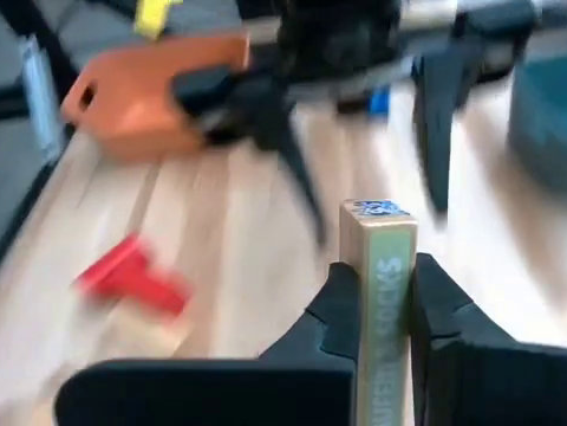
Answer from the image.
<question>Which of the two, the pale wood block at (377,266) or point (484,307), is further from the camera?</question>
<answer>point (484,307)</answer>
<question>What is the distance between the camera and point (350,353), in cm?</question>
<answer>6.3</answer>
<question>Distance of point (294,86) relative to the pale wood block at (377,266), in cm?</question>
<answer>13.3</answer>
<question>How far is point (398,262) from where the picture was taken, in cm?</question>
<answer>8.9</answer>
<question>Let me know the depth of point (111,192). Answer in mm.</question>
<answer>459</answer>
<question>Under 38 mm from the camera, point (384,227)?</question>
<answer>Nope</answer>
